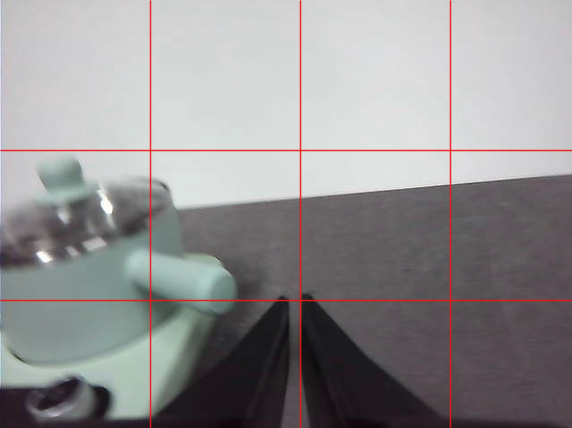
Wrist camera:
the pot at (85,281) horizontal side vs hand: left
